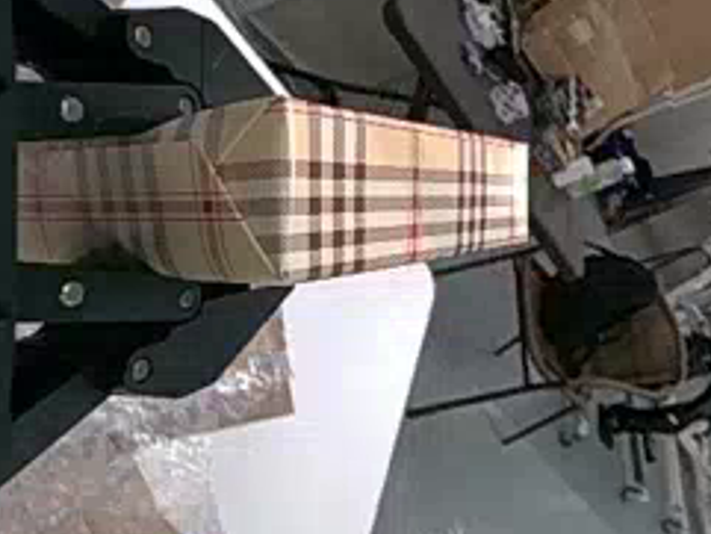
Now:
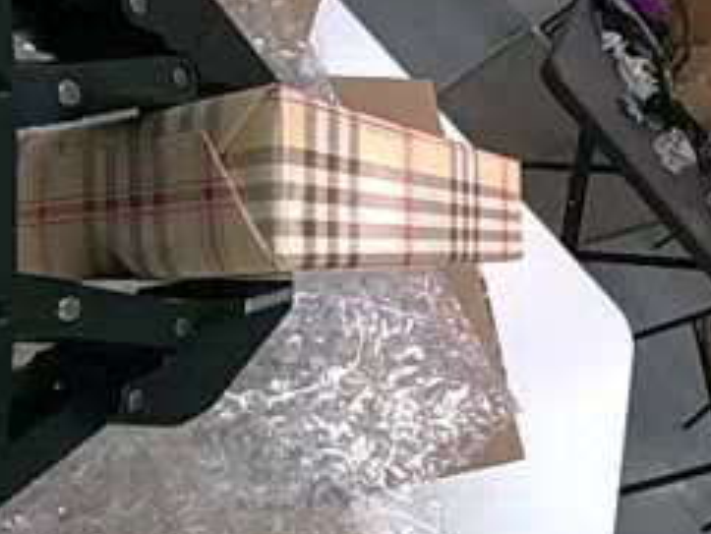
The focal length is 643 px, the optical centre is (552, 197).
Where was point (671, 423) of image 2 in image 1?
[484, 349]
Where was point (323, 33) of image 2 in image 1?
out of view
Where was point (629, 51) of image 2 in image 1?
out of view
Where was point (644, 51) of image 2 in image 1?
out of view
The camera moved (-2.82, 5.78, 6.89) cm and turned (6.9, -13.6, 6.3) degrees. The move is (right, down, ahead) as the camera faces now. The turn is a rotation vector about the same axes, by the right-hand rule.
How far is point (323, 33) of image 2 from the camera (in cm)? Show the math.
Match in image 1: out of view, so can't triangulate
Depth ~ 56.1 cm
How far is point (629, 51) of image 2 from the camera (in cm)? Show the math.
Match in image 1: out of view, so can't triangulate
Depth ~ 155.1 cm
